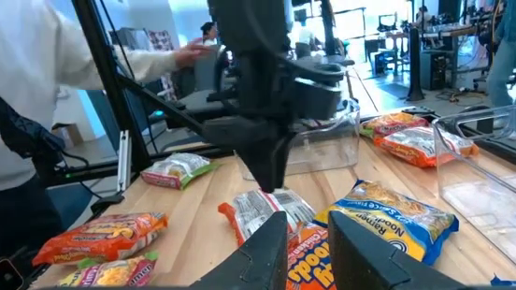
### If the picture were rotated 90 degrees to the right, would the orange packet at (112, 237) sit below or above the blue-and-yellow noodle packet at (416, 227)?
Above.

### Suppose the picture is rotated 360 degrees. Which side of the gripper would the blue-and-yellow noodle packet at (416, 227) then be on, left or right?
Right.

